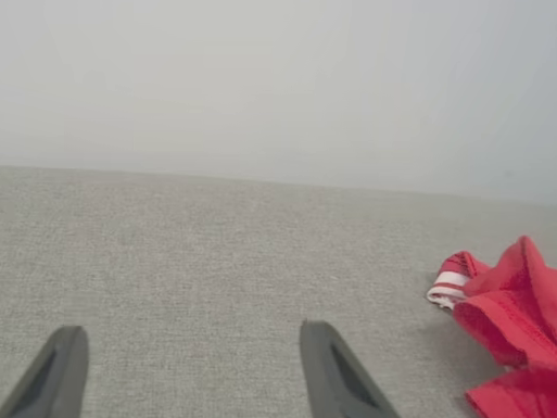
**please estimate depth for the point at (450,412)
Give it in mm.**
263 mm.

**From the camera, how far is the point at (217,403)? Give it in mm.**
241 mm.

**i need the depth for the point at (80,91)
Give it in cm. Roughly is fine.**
60 cm.

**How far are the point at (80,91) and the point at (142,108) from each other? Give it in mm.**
74 mm.

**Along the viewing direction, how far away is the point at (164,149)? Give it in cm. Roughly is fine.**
65 cm.

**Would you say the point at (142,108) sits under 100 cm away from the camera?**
Yes.

